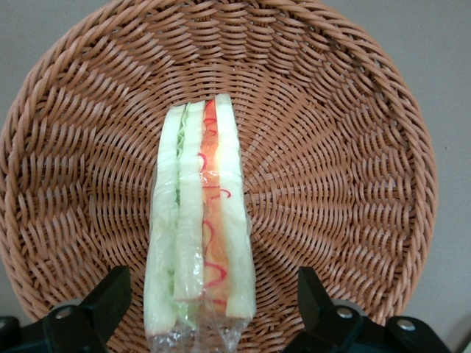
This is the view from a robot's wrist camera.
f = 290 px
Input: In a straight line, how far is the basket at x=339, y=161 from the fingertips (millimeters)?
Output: 138 mm
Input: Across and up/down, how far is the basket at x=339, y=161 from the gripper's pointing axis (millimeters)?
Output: 97 mm right; 55 mm up
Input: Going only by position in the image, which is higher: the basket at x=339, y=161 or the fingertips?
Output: the basket at x=339, y=161
